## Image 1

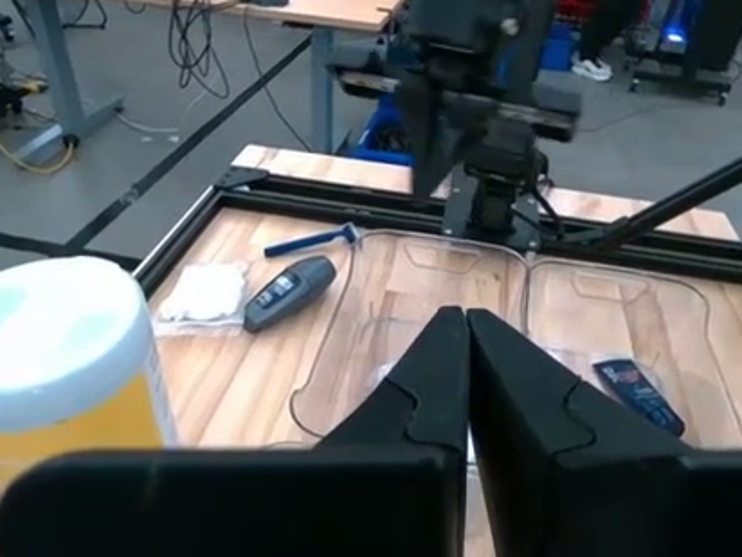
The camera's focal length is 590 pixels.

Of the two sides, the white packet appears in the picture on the left.
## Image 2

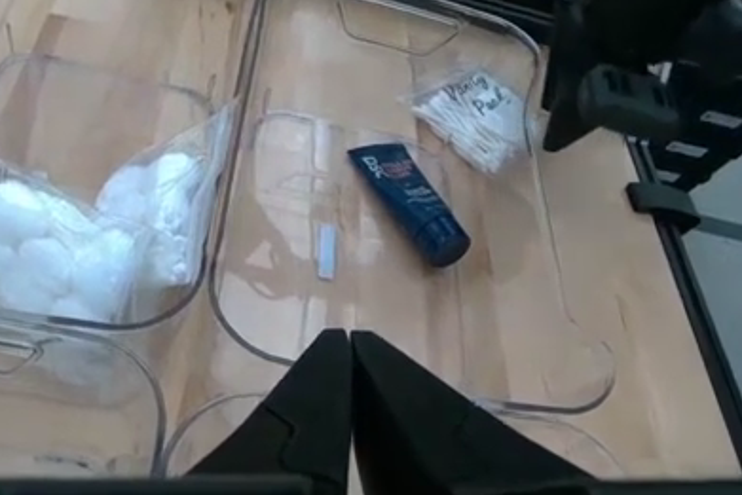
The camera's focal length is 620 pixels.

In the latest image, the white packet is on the left.
